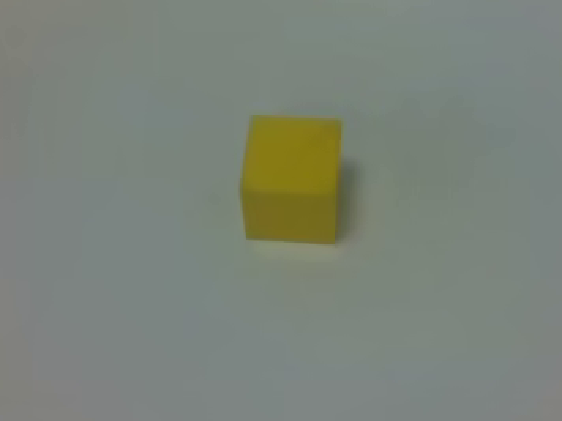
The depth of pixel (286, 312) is 15.8 in.
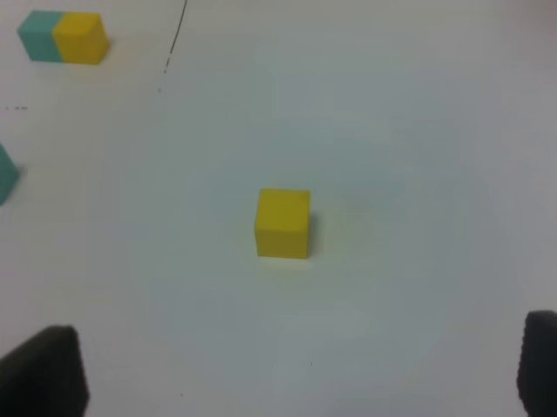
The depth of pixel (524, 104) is 20.9 in.
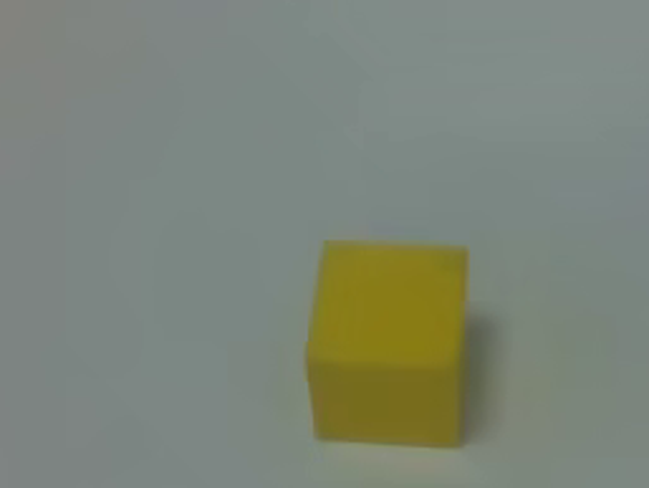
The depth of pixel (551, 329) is 17.4 in.
